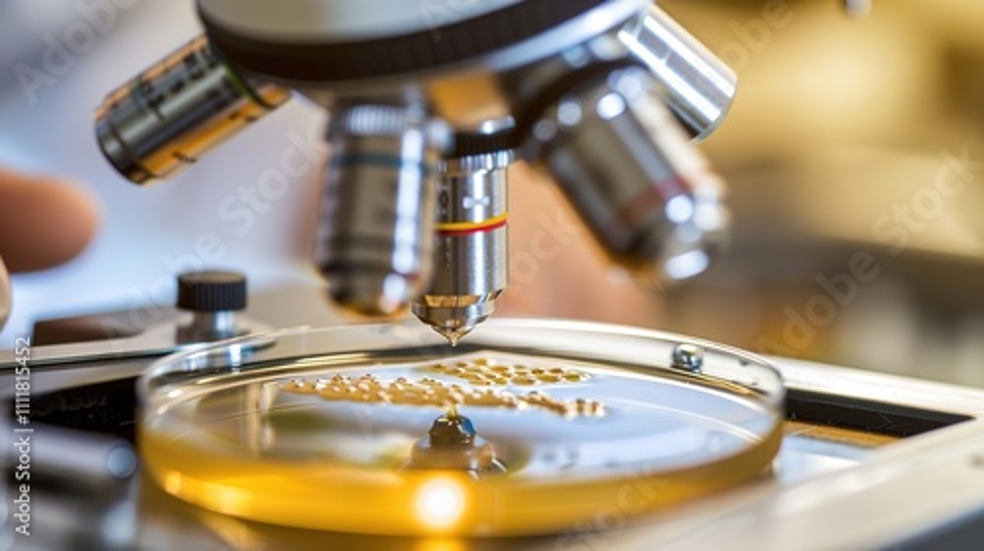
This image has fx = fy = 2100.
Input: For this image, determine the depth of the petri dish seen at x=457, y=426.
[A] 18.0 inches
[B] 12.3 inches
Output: B
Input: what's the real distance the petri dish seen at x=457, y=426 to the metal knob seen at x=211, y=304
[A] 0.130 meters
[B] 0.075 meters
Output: B
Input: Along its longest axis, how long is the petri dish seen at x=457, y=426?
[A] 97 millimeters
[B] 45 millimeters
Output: A
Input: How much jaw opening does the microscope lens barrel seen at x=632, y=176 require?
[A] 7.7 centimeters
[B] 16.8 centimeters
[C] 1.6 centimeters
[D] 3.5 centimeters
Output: C
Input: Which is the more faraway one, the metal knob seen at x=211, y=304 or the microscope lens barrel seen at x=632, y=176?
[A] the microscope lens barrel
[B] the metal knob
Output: B
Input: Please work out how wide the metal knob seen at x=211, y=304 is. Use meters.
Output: 0.013 meters
